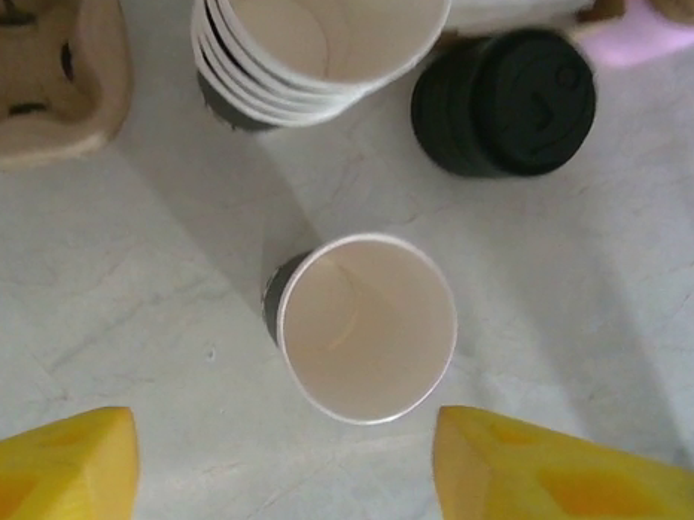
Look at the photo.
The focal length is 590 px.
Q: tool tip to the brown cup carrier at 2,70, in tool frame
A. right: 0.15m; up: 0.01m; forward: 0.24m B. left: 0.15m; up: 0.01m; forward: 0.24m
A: B.
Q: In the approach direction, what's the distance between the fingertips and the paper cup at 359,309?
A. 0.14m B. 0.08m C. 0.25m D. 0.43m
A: C.
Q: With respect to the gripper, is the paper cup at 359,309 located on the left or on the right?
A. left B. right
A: B.
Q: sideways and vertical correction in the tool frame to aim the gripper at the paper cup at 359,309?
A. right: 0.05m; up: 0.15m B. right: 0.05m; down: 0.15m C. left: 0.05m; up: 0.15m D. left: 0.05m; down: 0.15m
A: B.
